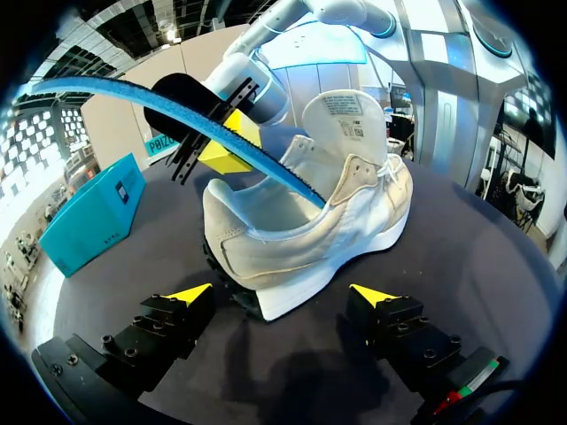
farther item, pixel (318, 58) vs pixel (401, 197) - Pixel (318, 58).
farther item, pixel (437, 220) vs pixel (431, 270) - Pixel (437, 220).
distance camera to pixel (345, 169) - 0.127m.
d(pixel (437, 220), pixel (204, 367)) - 0.343m.
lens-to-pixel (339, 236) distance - 0.140m.
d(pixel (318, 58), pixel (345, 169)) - 1.958m.
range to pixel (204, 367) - 0.120m.
